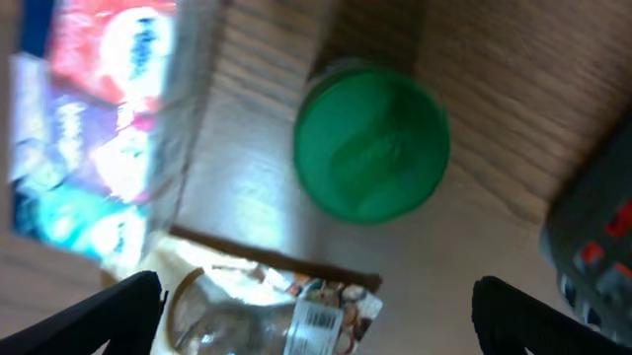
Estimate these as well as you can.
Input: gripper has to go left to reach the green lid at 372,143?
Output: No
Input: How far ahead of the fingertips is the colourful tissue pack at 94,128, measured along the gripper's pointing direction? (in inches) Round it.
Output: 3 inches or so.
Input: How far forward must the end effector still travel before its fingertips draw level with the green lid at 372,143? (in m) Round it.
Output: 0.05 metres more.
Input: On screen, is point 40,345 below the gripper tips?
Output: Yes.
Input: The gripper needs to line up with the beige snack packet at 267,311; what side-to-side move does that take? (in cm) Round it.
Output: For the beige snack packet at 267,311: 4 centimetres left.
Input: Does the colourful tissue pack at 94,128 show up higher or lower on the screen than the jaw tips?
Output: The colourful tissue pack at 94,128 is higher in the picture.
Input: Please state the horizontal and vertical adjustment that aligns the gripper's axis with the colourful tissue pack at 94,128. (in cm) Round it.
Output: The alignment correction needed for the colourful tissue pack at 94,128 in the gripper frame is 11 centimetres left and 3 centimetres up.
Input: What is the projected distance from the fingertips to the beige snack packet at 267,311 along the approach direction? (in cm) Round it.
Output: 12 centimetres.
